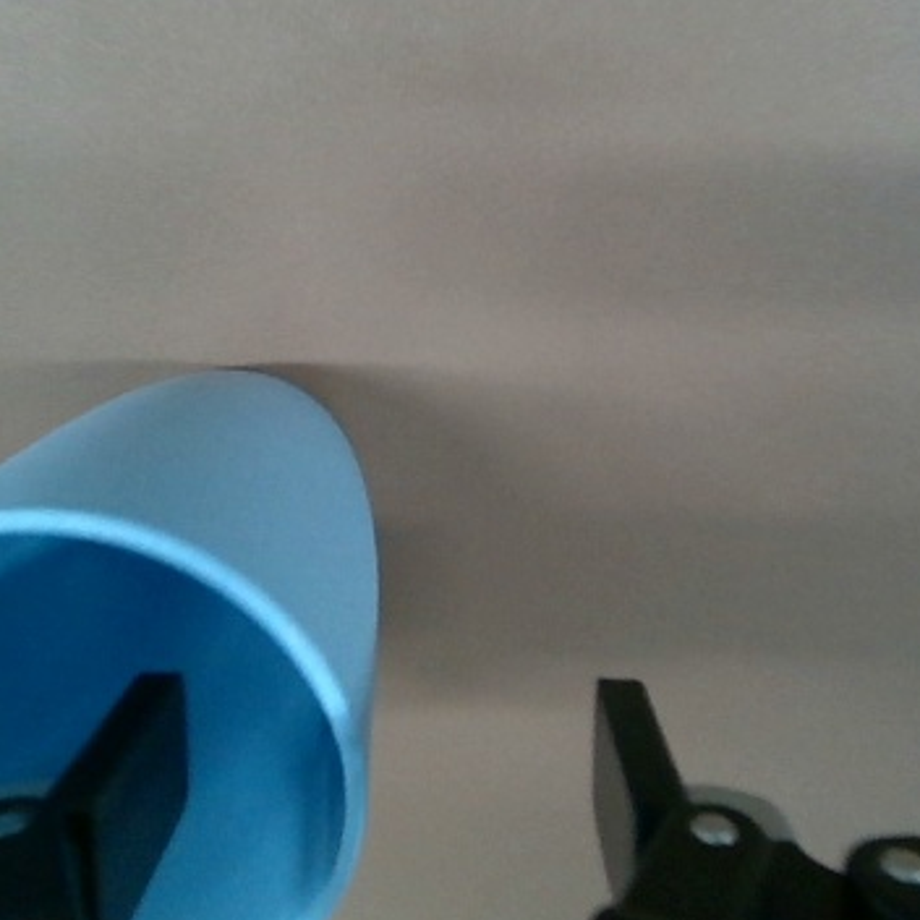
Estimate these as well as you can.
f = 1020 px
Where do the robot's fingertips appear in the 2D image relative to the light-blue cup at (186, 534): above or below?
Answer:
below
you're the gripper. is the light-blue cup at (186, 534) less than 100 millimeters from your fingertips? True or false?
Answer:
true
